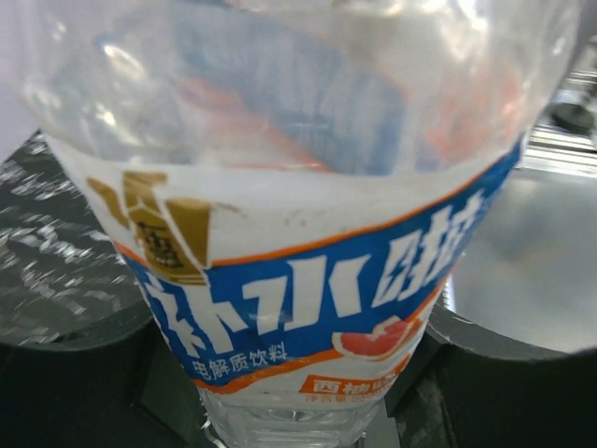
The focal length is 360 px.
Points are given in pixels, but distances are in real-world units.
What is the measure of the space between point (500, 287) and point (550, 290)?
8.6 cm

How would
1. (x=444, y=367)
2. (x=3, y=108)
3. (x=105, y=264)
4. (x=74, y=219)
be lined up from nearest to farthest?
(x=444, y=367)
(x=105, y=264)
(x=74, y=219)
(x=3, y=108)

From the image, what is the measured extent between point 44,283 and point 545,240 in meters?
0.858

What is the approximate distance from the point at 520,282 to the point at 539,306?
47mm

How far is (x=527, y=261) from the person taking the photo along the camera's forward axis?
63.2 cm

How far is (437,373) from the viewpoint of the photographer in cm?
8.1

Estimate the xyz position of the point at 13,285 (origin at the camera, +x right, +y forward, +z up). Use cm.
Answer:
(-43.7, 54.9, -8.8)

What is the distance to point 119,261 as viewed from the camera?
58.5 centimetres

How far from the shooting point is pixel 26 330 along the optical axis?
1.656ft

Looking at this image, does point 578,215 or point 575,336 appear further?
point 578,215

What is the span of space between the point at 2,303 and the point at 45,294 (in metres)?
0.056

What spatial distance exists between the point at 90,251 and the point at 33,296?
0.332 feet

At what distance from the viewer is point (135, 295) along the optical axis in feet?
1.792

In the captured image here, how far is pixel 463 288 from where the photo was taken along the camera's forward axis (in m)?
0.588

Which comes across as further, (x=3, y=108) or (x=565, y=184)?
(x=565, y=184)

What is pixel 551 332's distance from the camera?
546mm

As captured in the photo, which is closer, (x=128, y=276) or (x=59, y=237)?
(x=128, y=276)

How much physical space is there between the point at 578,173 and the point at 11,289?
110.4 cm

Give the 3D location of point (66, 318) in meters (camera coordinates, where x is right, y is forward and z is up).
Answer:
(-0.336, 0.519, -0.131)

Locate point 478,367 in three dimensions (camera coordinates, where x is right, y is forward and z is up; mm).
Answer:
(32, 64, -25)

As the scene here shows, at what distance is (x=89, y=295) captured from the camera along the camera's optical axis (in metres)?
0.544

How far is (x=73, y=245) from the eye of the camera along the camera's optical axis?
60.0cm

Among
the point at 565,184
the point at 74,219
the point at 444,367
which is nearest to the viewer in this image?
the point at 444,367
